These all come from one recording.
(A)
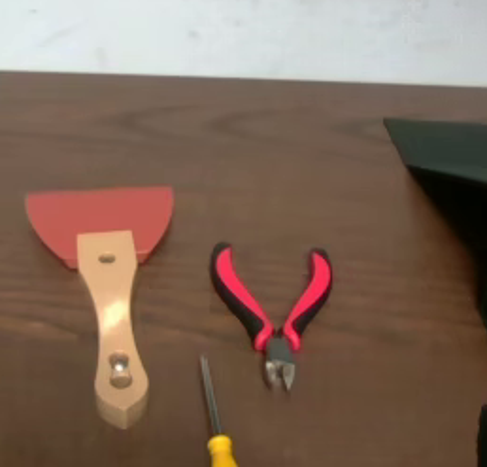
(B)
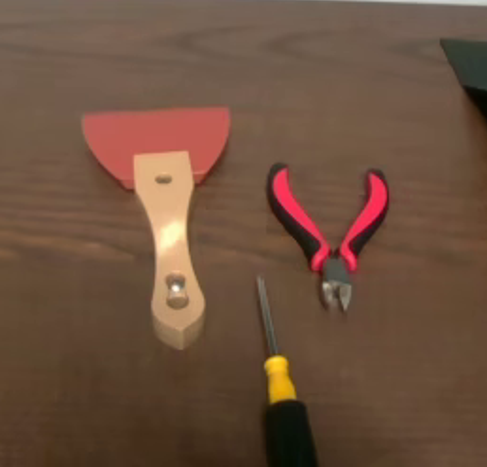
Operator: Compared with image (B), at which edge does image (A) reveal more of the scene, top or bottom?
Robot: top
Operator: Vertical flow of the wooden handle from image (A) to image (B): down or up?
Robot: up
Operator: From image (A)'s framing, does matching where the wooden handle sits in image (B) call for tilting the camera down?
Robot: yes
